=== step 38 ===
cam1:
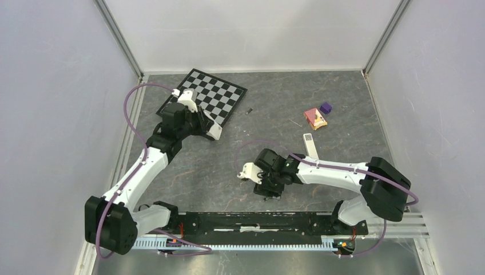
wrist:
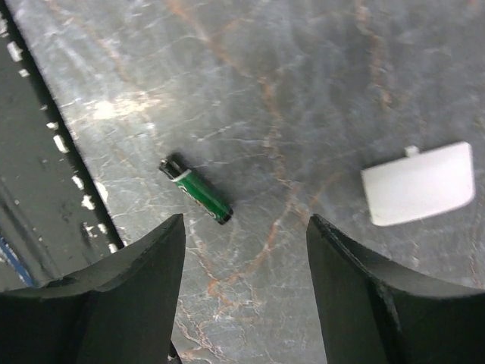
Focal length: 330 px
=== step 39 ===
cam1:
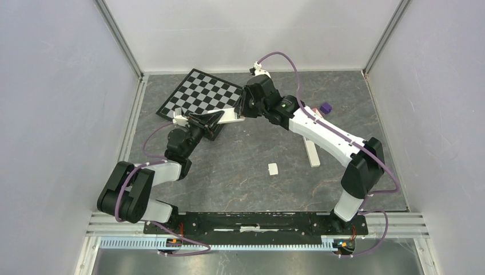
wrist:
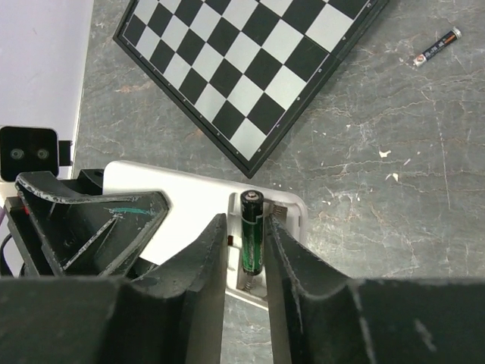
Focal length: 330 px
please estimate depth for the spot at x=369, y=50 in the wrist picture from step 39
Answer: approx. 32.8 cm
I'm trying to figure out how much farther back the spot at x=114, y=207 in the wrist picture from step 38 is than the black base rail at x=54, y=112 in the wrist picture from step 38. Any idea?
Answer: approx. 2.4 cm
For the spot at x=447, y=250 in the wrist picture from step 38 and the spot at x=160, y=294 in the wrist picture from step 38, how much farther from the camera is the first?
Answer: approx. 7.5 cm
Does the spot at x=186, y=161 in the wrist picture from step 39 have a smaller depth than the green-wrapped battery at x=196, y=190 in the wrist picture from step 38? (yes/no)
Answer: no
